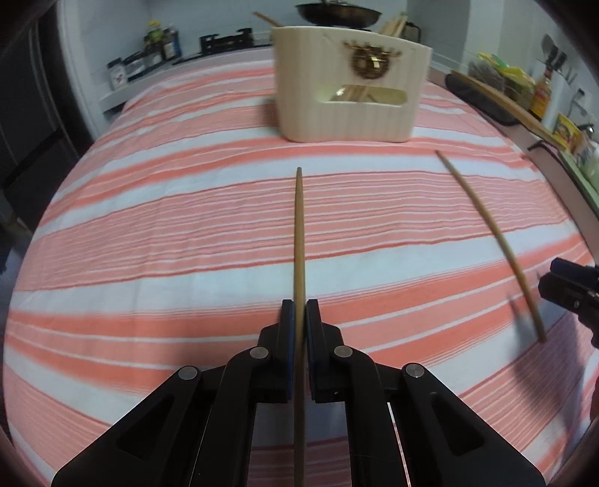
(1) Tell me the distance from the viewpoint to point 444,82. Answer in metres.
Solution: Its depth is about 0.410 metres.
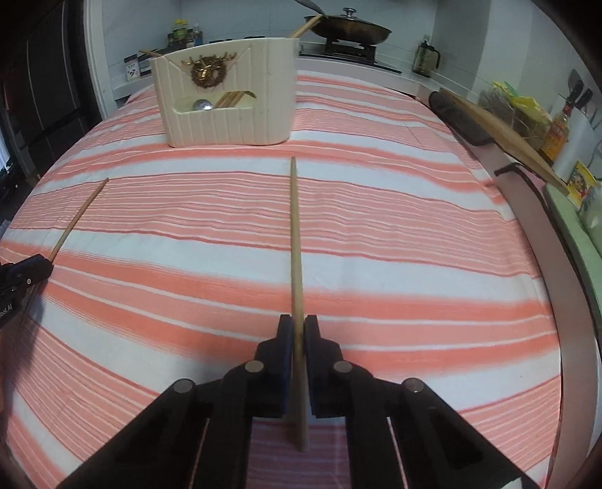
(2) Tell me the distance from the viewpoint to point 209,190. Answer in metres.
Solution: Its depth is about 0.186 metres.
